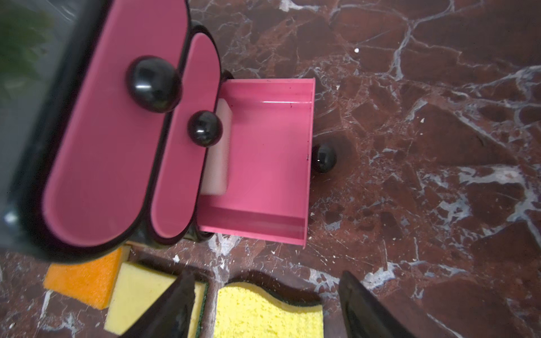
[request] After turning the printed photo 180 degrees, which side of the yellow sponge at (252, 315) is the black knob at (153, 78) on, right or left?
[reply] right
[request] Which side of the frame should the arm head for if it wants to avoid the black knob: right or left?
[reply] right
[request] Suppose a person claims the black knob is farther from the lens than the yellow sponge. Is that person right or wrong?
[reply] wrong
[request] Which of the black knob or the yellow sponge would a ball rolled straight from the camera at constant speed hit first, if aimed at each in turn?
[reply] the black knob
